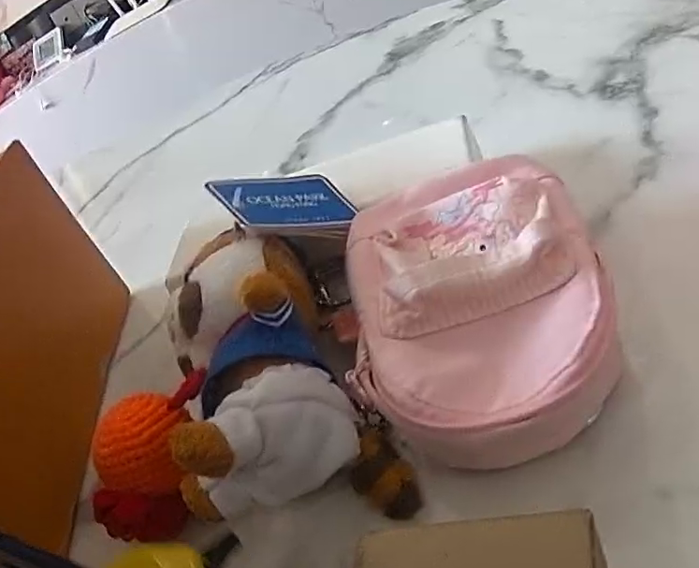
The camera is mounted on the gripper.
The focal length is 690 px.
> What's the distance from my viewpoint to the surface at column 307, row 268?
28.0 cm
> Let me know the depth of the surface at column 614, row 370.
20.4 cm
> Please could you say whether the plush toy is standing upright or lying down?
The plush toy is lying down.
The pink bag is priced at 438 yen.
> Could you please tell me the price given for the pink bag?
438 yen
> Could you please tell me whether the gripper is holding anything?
No, nothing in view appears to be held by a gripper.
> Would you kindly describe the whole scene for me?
Several items are gathered on a white, marble-patterned surface with grey veins, including a plush toy in white and blue clothing and a small pink backpack-shaped bag. An orange and red knitted item sits beside the plush, and a flat orange-brown panel stands at the left. A tan object is partly visible at the bottom, and some blurry items are in the background at the top left.
> Of the surface at column 205, row 11 and the blue card at column 283, row 206, which lies nearer to the camera?
the blue card at column 283, row 206
